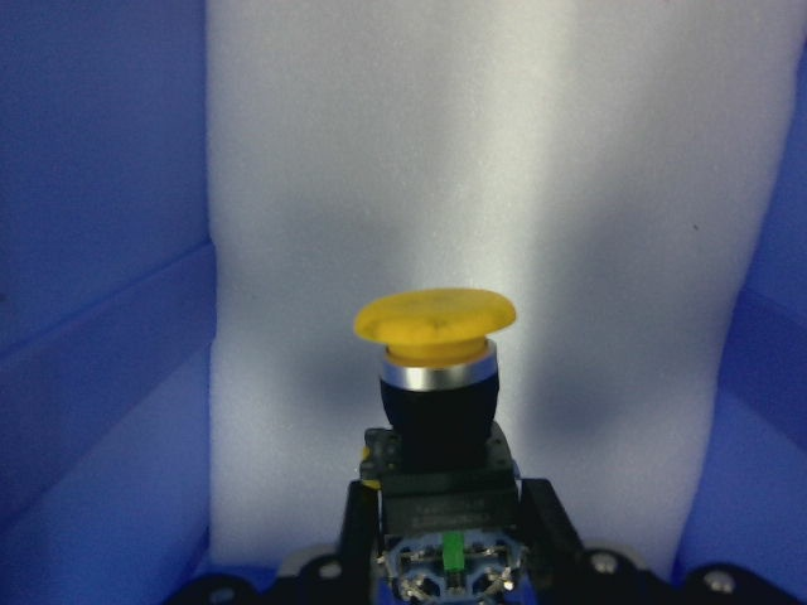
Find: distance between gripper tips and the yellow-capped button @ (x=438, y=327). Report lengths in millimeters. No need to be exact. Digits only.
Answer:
54
